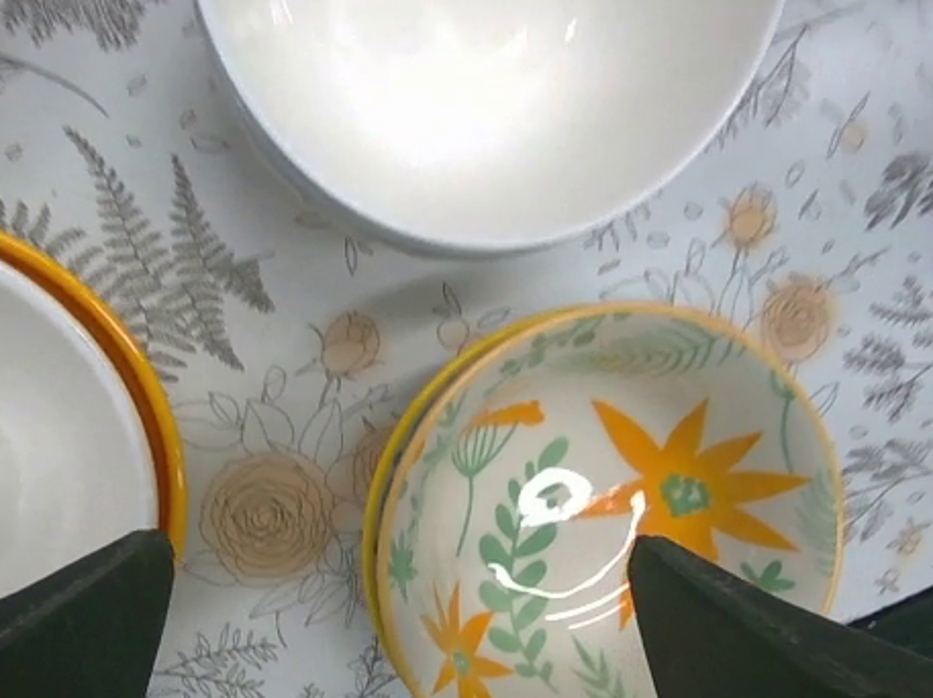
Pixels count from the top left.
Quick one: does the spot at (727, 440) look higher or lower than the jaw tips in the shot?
higher
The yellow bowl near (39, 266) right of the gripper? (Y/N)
N
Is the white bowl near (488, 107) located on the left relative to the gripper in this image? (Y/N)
N
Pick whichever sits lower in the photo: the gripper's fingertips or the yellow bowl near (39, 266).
the gripper's fingertips
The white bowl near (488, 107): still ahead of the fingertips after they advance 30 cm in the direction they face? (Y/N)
N
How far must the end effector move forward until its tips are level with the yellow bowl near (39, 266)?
5.8 cm
